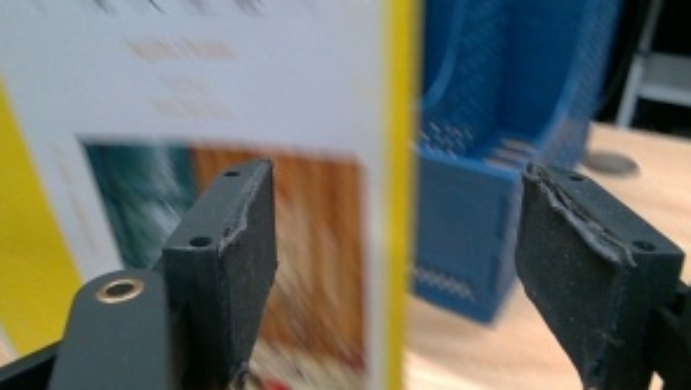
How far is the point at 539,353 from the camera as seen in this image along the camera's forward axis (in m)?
0.266

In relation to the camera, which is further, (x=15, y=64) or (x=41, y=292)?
(x=41, y=292)

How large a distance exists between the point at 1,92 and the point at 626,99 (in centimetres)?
188.0

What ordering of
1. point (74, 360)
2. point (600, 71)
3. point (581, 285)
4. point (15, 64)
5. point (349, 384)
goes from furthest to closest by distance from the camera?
point (600, 71) → point (349, 384) → point (15, 64) → point (581, 285) → point (74, 360)

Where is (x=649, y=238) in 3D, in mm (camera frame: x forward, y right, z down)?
(73, 44, 6)

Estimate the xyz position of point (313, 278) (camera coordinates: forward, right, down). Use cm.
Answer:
(14.5, -0.9, 2.3)

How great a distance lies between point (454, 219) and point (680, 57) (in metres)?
1.763

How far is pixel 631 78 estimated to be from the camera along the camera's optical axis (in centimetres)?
164.5

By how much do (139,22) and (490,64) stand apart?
1.174 feet

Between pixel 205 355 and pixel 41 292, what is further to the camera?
pixel 41 292

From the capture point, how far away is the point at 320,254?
0.140 meters

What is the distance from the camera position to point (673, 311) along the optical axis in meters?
0.072

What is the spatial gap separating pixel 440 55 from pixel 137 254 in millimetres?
403

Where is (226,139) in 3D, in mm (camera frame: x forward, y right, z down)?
(131, -30, -14)

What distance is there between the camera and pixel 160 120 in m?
0.132

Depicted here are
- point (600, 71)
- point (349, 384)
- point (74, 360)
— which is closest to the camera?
point (74, 360)

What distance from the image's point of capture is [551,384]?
0.249 meters

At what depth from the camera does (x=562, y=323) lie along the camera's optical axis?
8.6cm

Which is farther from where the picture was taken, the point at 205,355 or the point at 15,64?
the point at 15,64

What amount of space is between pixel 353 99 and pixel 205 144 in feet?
0.139

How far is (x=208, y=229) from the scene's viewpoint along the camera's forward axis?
0.075 metres

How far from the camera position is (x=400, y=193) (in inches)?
4.95

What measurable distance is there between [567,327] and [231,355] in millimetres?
55
